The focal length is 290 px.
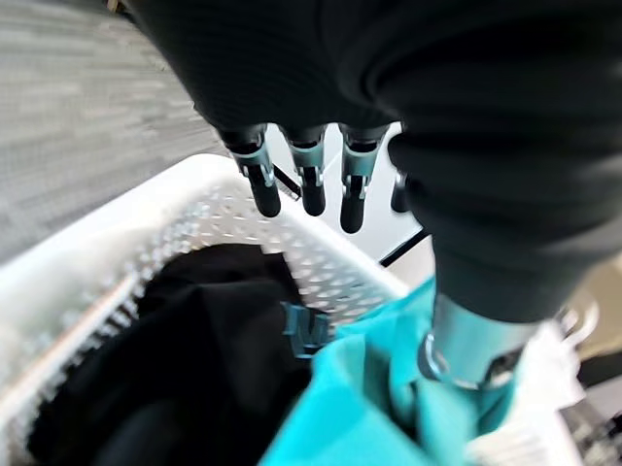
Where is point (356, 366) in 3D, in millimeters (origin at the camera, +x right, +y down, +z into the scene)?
(15, 51, 119)

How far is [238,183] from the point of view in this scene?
23.1 centimetres

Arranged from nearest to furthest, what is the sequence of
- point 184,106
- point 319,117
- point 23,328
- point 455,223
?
point 455,223
point 319,117
point 23,328
point 184,106

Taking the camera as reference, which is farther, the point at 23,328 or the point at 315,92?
the point at 23,328

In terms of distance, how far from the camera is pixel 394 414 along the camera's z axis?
0.360ft

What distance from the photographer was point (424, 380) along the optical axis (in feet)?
0.333

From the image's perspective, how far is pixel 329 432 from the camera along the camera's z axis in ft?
0.323

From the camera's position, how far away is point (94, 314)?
0.171m

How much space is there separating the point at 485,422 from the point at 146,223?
0.669ft

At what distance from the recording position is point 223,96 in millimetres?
80

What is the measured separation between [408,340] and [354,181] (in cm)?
9.2

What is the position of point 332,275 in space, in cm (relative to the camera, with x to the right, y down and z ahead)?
(1.3, 3.1, 27.3)

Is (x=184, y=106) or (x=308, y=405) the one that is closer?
(x=308, y=405)

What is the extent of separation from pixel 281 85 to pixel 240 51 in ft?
0.039

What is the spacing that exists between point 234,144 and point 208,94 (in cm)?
5.3

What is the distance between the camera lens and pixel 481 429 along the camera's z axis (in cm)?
9.8

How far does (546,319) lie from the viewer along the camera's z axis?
7.4cm

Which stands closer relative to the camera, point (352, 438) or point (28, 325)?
point (352, 438)

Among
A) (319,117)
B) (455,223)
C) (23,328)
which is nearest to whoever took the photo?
(455,223)

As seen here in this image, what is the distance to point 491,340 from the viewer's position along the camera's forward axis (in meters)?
0.081

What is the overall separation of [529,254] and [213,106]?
0.087 metres

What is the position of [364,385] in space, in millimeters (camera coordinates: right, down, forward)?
(18, 57, 116)

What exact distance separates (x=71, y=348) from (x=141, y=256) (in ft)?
0.200
